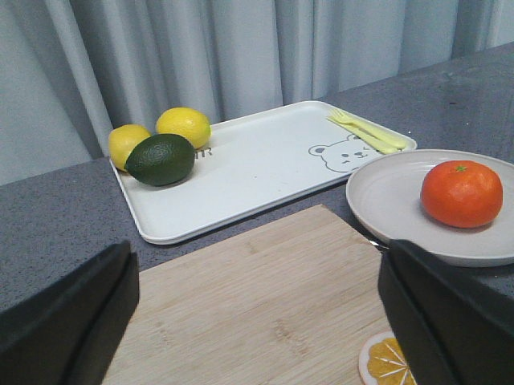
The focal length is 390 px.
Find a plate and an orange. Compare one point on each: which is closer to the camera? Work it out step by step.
Plate: at (384, 188), depth ≈ 46.0 cm
Orange: at (461, 190), depth ≈ 36.2 cm
Compare the depths: 36.2 < 46.0
Answer: orange
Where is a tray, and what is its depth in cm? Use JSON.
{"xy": [263, 160], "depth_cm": 55.5}
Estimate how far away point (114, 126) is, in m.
0.640
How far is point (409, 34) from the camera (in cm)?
86.0
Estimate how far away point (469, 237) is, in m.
0.379
